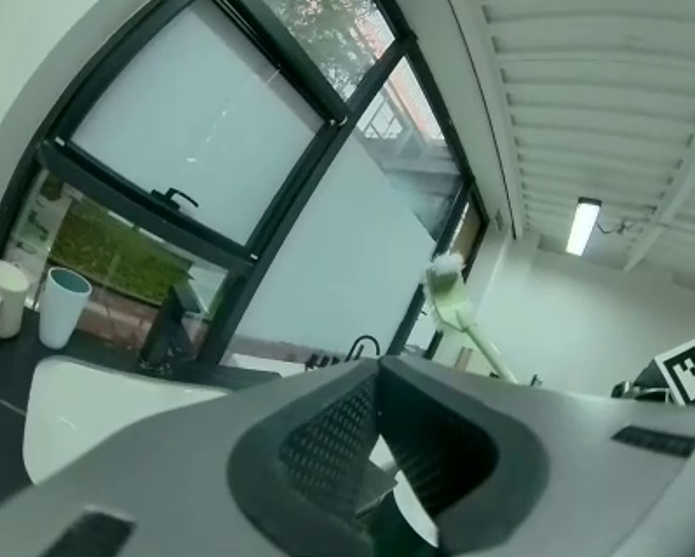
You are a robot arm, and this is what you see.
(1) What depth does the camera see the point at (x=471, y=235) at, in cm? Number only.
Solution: 389.0
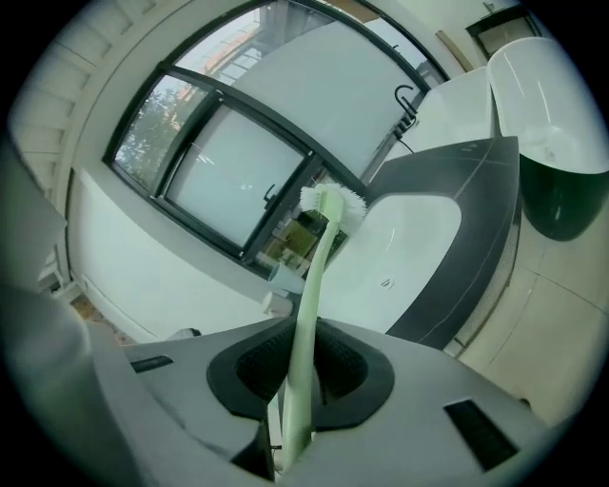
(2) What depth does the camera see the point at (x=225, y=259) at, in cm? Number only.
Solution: 113.7
